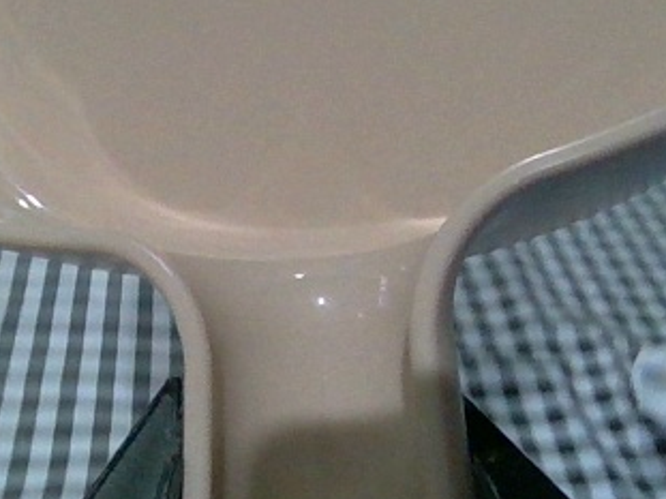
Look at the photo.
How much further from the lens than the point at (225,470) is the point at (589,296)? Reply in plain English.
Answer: The point at (589,296) is 54.1 cm farther back.
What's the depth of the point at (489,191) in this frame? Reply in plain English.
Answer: Approximately 8.6 cm.
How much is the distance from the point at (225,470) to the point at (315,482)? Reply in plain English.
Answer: It's about 0.9 cm.
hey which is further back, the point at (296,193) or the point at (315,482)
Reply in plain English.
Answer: The point at (296,193) lies farther out.
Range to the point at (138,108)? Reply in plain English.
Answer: Maybe 17.5 cm.
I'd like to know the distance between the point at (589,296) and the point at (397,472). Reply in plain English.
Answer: Around 56.7 cm.
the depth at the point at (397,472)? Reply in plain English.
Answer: Depth: 8.5 cm.
